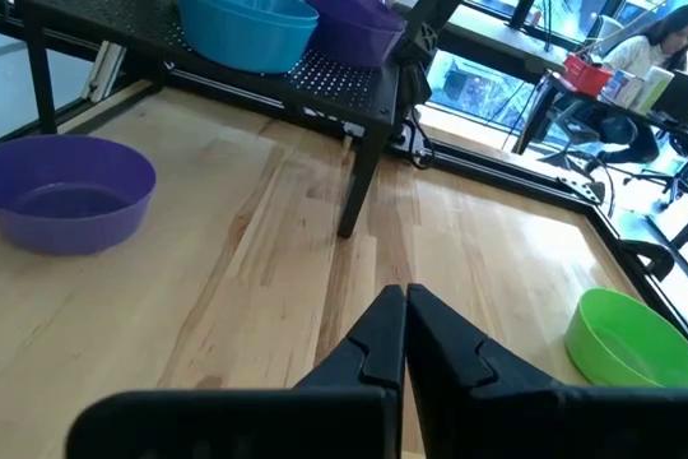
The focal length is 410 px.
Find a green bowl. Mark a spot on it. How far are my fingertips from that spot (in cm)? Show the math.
Where the fingertips would meet: at (407, 300), depth ≈ 10.9 cm
Green bowl: at (628, 349), depth ≈ 42.6 cm
Forward = object depth − fingertip depth = 42.6 − 10.9 = 31.7 cm
Right of the fingertips ≈ 26.1 cm
Down from the fingertips ≈ 10.6 cm
Total distance = √(forward² + right² + down²) = √(31.7² + 26.1² + 10.6²) = 42.4 cm
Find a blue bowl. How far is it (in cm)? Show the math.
Pixel: (256, 45)
Edge pixels: (182, 23), (304, 52)
Apparent span = √((304 − 182)² + (52 − 23)²) = 125 px
Physical span ≈ 9.9 cm
Distance = focal length × physical span / apparent span = 410 × 9.9 / 125 = 32.5 cm
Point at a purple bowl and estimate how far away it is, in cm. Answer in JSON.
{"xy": [61, 186], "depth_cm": 35.6}
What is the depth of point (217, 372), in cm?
27.5
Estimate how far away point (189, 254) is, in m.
0.350
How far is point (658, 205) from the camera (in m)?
3.450
